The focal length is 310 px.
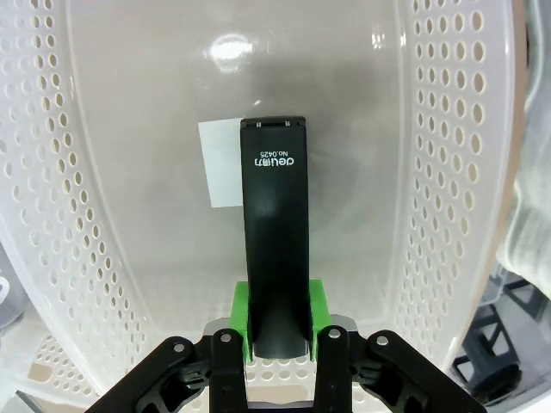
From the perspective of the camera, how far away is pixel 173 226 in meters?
0.181

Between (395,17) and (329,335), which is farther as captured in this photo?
(395,17)

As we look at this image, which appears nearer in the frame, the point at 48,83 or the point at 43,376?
the point at 48,83

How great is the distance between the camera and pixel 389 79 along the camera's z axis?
0.144m

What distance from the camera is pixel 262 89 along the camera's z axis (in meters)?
0.148

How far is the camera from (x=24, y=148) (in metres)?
0.114

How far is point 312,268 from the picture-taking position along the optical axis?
0.638ft

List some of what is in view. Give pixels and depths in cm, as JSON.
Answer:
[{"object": "small black desk stapler", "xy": [276, 249], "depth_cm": 12.6}]

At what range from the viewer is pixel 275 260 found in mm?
127

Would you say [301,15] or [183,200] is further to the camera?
[183,200]

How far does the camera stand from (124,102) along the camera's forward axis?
148mm

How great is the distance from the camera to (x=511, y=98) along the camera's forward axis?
0.254 feet

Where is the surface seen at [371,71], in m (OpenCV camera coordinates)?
(0.048, -0.071, 0.143)

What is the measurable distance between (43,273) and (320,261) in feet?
0.526

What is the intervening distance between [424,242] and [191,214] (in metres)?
0.132

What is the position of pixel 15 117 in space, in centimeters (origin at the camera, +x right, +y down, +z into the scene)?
(-12.3, -4.4, 10.6)

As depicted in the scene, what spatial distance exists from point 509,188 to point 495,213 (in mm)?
11
